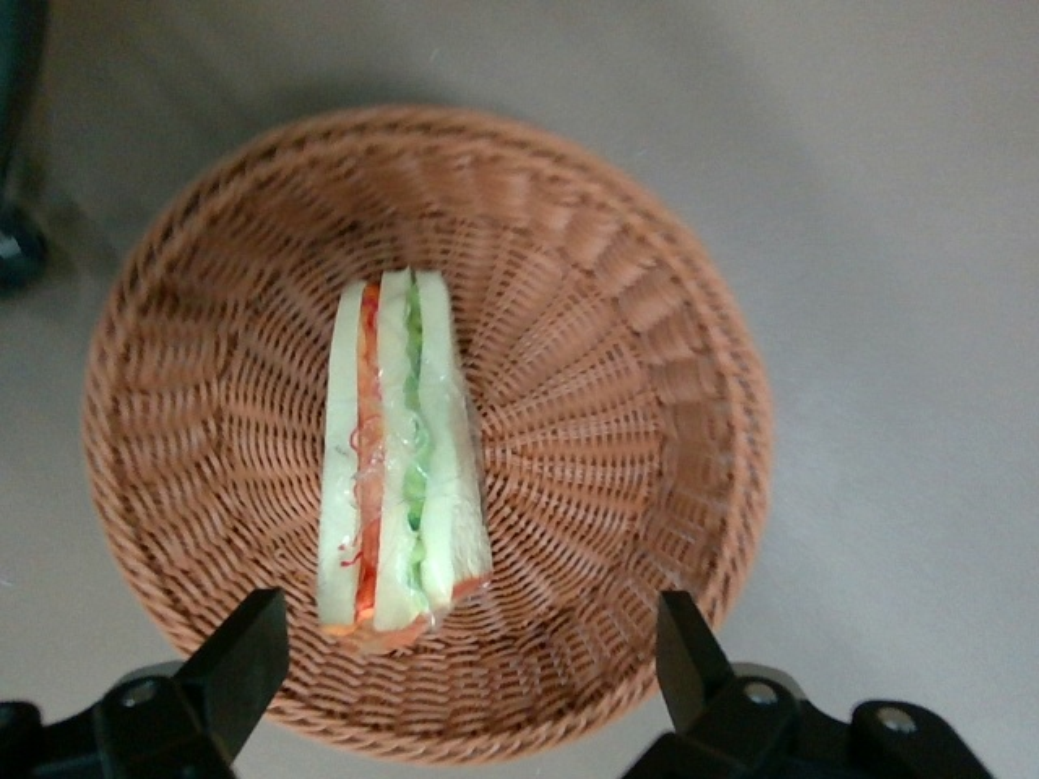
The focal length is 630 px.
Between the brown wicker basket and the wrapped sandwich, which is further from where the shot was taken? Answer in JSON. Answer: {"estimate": "brown wicker basket"}
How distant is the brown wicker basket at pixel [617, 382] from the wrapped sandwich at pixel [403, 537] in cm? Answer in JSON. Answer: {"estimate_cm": 13.2}
